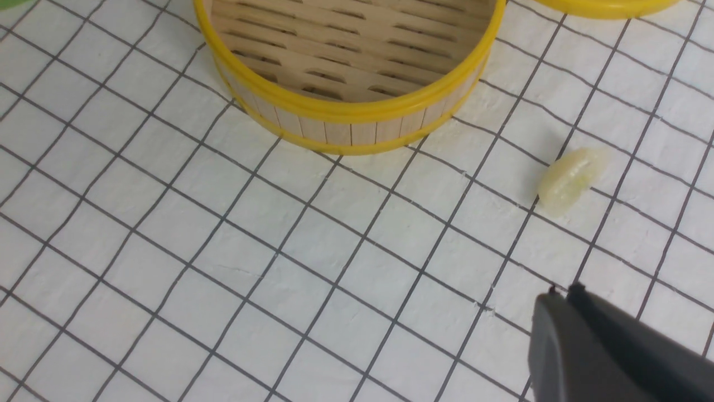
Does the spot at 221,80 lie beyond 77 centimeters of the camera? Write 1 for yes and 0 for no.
0
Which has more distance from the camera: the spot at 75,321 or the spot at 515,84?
The spot at 515,84.
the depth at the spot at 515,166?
Approx. 39.0 centimeters.
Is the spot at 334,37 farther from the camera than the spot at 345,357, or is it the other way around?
The spot at 334,37.
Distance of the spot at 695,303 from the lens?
Approx. 35.9 centimeters.
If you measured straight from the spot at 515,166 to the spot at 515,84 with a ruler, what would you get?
Approx. 7.3 centimeters.
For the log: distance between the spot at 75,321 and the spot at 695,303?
Approx. 43.3 centimeters.
